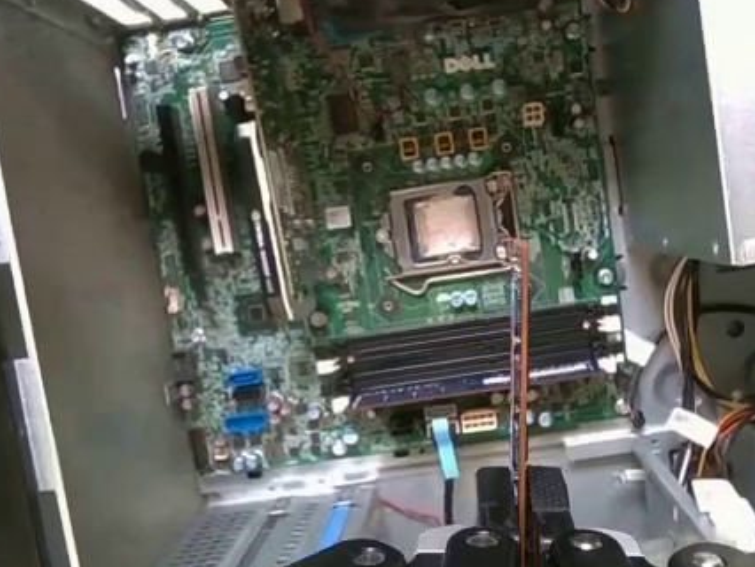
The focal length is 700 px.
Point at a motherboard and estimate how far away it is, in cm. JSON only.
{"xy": [344, 183], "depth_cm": 37.5}
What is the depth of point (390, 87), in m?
0.371
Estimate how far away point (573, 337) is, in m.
0.372
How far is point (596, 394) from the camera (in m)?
0.386
